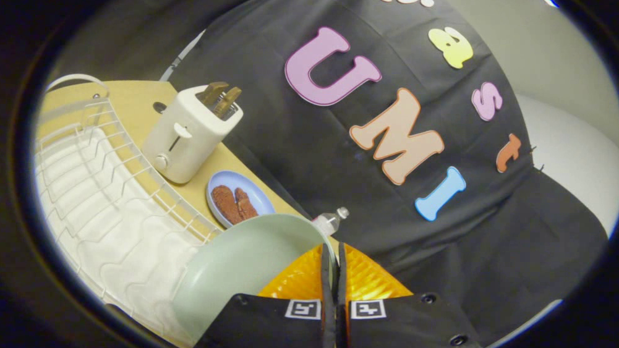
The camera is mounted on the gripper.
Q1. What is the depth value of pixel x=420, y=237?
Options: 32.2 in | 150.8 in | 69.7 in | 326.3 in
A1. 32.2 in

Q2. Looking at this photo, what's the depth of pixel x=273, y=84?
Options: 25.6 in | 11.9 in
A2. 25.6 in

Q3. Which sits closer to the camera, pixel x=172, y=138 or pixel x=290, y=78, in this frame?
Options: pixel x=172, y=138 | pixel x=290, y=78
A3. pixel x=172, y=138

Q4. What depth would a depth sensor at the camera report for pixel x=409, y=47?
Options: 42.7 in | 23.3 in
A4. 23.3 in

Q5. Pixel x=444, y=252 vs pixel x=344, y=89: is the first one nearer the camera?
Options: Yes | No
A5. No

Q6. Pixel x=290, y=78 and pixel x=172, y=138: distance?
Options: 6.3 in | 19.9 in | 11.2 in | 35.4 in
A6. 19.9 in

